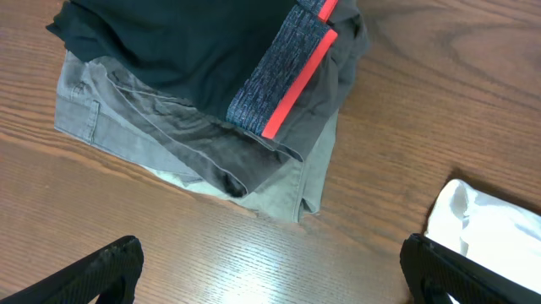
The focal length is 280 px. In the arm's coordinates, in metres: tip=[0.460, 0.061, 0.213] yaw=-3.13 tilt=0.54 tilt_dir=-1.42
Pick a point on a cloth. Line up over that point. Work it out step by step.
Cloth: at (483, 227)
Where the gripper would land: (285, 200)
Error right in the image ~ 0.213 m
Error up in the image ~ -0.027 m
Image right, in the arm's axes = (cos(yaw), sin(yaw)) = (cos(-3.13), sin(-3.13)) = (-1.000, -0.012)
Image up, in the arm's axes = (-sin(yaw), cos(yaw)) = (0.012, -1.000)
Move = error right * image right + error up * image up = 0.213 * (-1.000, -0.012) + (-0.027) * (0.012, -1.000) = (-0.213, 0.024) m
Goal = tip + move = (0.460, 0.061) + (-0.213, 0.024) = (0.247, 0.085) m
Length of the move = sqrt((-0.213)**2 + 0.024**2) = 0.214 m
Already lined up (within 0.02 m)? 0.214 >= 0.02, so no
